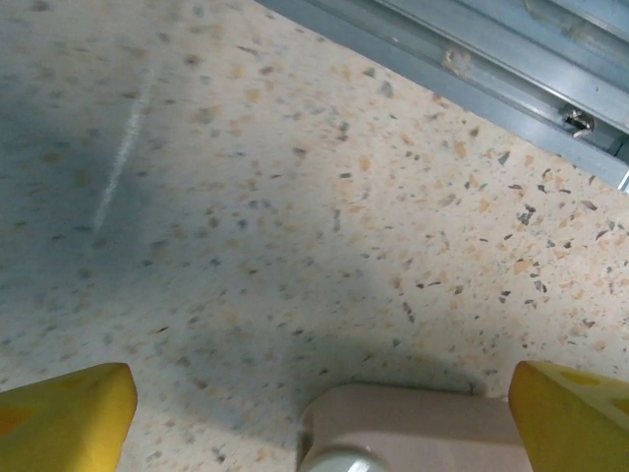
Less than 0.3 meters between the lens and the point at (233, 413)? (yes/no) Yes
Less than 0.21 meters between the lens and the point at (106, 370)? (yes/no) Yes
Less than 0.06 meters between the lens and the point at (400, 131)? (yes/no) No
